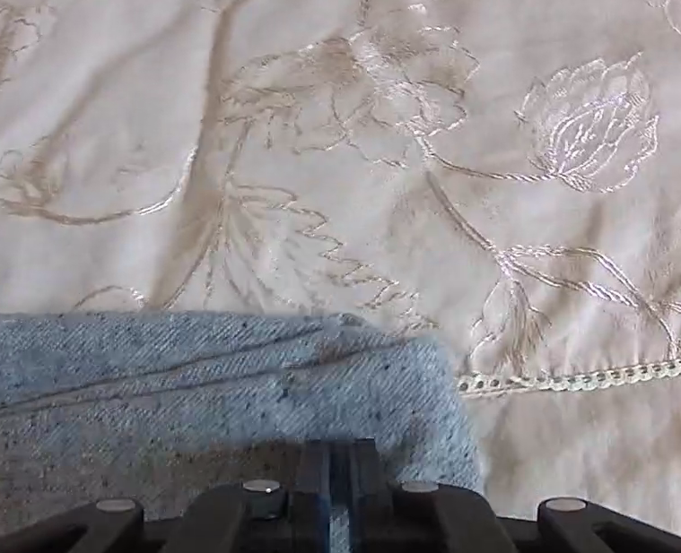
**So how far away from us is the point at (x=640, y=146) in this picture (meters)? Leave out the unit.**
0.170

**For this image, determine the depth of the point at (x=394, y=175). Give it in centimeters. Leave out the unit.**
17.1

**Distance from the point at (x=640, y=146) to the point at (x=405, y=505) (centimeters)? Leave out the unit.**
12.5

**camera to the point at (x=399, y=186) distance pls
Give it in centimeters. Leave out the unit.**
16.9

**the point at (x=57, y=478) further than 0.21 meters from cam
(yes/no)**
no

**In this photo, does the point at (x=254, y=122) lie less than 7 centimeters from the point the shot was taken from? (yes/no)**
no

